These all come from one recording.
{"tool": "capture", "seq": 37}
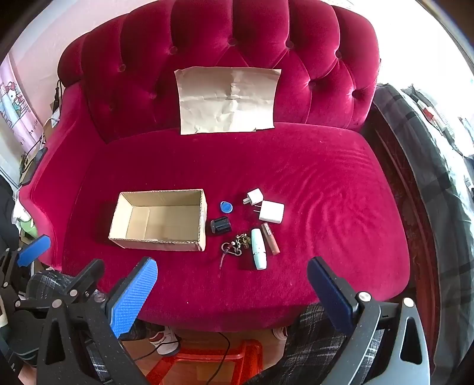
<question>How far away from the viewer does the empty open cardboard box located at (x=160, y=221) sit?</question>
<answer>Around 40.6 centimeters.</answer>
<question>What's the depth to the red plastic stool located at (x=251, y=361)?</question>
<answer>Around 42.4 centimeters.</answer>
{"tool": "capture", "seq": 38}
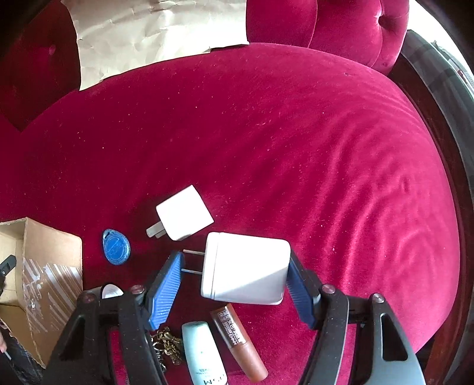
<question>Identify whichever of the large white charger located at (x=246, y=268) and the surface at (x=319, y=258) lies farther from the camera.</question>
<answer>The surface at (x=319, y=258).</answer>
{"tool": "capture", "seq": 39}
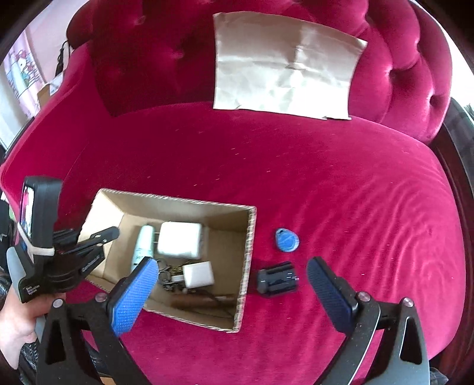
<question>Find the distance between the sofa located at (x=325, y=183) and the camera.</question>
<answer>Around 24.9 centimeters.</answer>
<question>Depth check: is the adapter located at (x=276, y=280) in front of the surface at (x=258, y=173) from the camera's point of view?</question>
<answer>Yes.</answer>
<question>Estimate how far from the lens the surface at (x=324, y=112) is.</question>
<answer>Around 31.9 centimeters.</answer>
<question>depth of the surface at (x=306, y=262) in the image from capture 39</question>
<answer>Around 20.6 centimeters.</answer>
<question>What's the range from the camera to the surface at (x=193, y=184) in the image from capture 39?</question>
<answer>Around 26.4 centimeters.</answer>
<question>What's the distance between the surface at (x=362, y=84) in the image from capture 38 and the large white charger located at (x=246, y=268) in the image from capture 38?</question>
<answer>Around 31.4 centimeters.</answer>
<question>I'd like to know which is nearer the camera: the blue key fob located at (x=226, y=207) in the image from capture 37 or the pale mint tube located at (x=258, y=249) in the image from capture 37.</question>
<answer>The pale mint tube.</answer>
